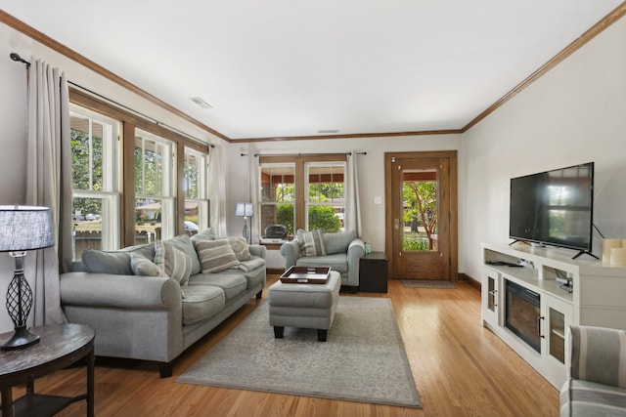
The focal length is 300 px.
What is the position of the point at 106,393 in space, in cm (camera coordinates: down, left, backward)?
(124, 139, -199)

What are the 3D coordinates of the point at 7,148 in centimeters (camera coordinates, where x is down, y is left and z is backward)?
(-42, 218, -211)

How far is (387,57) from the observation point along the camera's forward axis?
8.41ft

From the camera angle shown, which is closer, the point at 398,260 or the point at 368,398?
the point at 368,398

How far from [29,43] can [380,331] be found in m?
3.79

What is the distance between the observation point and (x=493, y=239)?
152 inches

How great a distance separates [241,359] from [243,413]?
2.06 ft

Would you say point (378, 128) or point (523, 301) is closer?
point (523, 301)

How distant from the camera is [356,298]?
13.4ft

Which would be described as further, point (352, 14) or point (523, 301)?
point (523, 301)

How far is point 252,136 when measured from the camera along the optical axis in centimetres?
534

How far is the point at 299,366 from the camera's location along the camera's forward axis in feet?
7.50

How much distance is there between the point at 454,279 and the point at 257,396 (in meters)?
4.11

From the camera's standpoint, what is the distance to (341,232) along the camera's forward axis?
5012mm

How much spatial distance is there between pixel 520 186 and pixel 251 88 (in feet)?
9.49

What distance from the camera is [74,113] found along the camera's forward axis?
271 centimetres

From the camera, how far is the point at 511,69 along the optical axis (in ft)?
9.21

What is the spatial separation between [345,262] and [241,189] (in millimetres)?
2474

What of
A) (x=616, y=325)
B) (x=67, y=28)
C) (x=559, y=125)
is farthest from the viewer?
(x=559, y=125)

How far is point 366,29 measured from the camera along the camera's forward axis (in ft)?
7.13

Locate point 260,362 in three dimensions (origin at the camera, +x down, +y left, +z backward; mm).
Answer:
(1226, 415, -2348)

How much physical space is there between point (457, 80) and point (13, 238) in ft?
12.2

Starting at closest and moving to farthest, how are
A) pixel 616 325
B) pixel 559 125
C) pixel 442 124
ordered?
1. pixel 616 325
2. pixel 559 125
3. pixel 442 124
